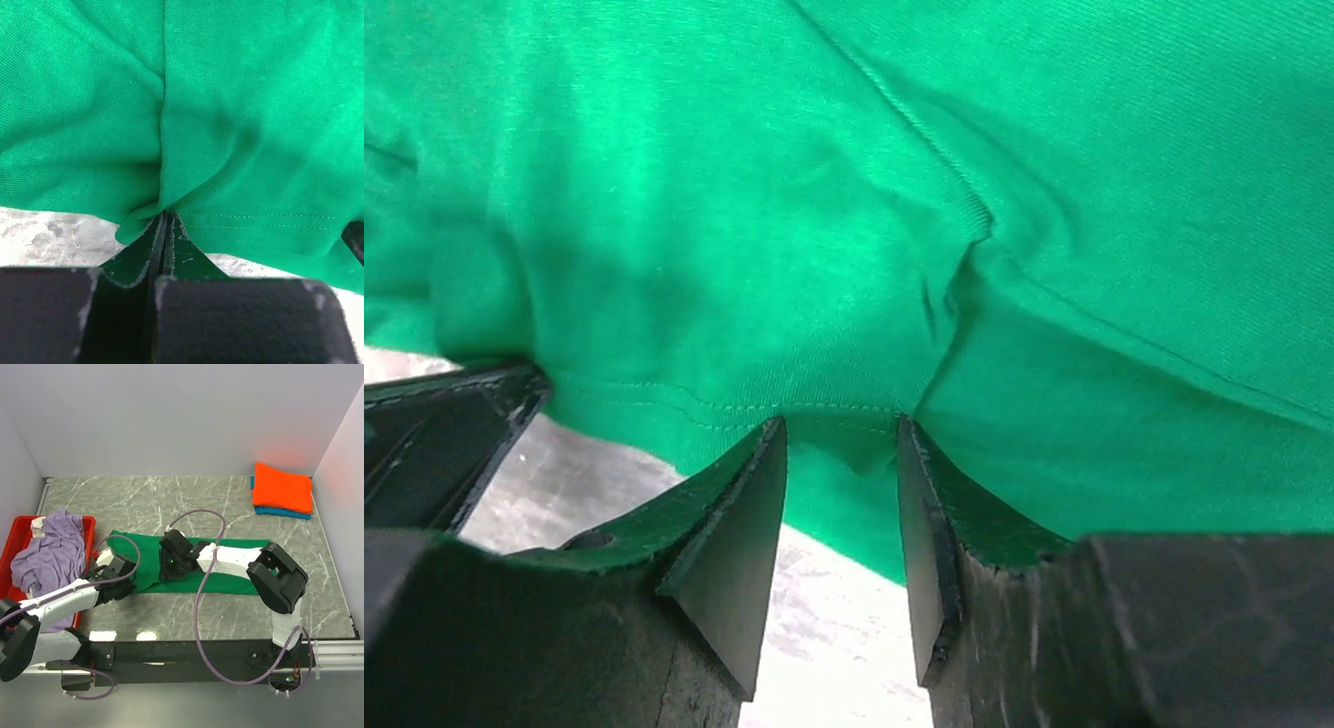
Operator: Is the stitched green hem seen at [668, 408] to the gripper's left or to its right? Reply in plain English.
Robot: Left for the stitched green hem seen at [668, 408].
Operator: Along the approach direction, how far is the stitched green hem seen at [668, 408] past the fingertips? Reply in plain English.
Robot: The stitched green hem seen at [668, 408] is 2.4cm ahead.
